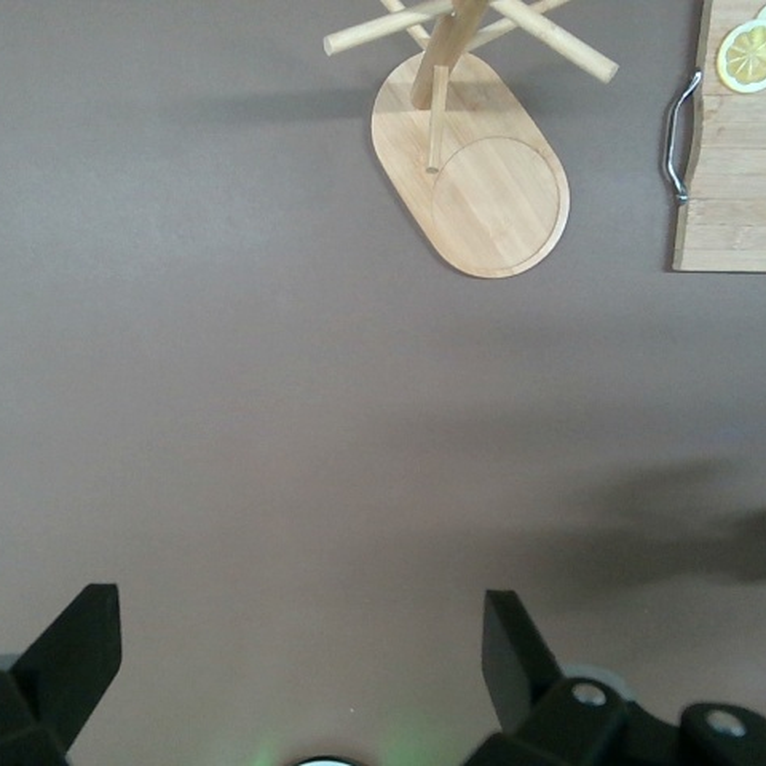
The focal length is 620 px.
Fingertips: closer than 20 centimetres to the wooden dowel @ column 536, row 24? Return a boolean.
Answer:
false
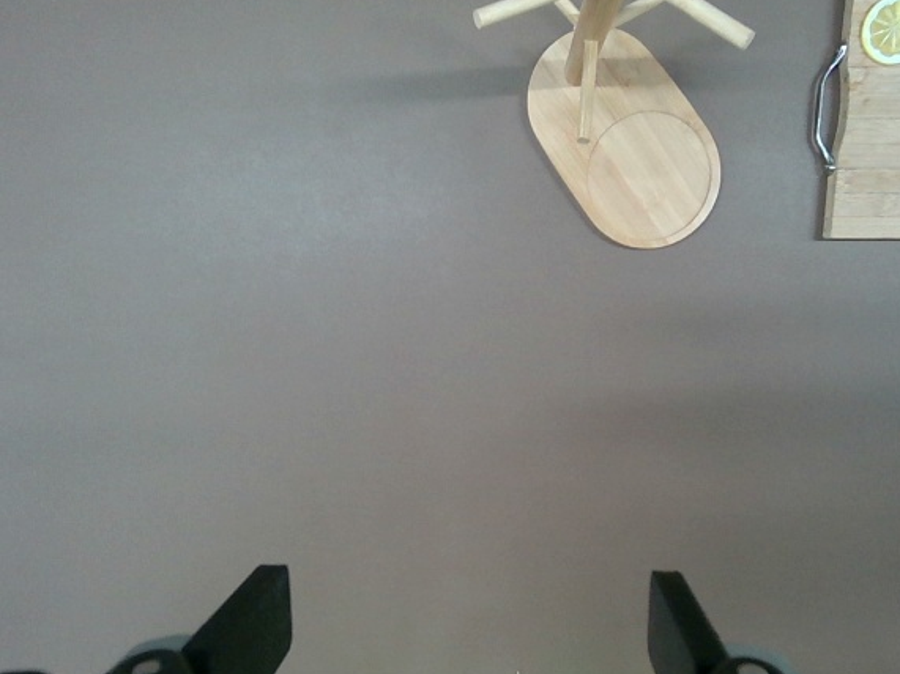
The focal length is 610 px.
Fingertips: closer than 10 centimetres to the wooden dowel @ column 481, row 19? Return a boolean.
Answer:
false
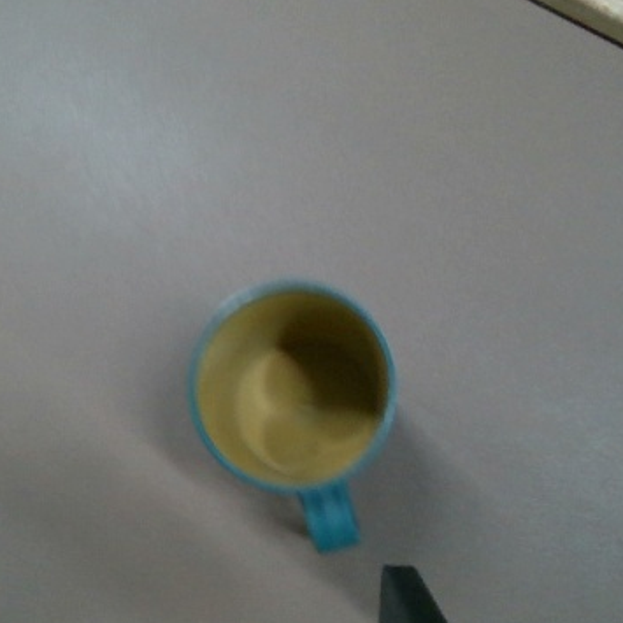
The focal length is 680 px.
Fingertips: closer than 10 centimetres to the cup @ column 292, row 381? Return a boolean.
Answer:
false
